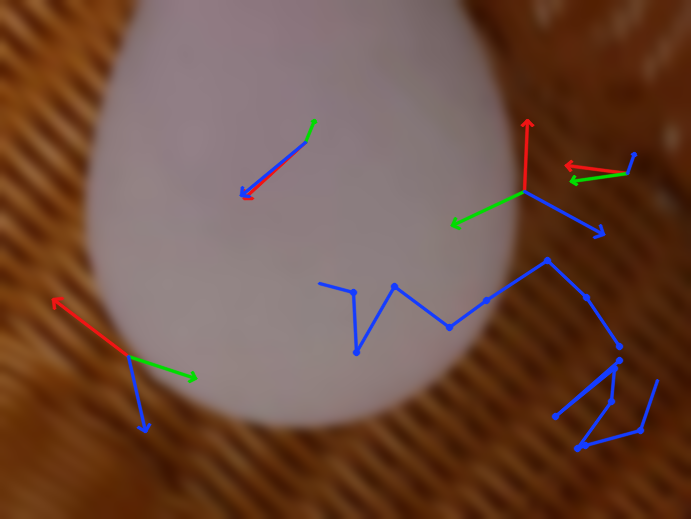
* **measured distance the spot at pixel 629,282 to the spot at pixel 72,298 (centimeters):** 11
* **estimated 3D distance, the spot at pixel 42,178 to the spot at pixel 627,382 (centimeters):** 12
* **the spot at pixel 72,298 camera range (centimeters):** 22
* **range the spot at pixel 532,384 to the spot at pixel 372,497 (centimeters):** 4
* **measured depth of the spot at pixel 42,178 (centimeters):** 22
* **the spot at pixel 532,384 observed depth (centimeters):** 22
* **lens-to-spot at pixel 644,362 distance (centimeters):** 22
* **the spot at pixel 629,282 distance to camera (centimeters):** 22
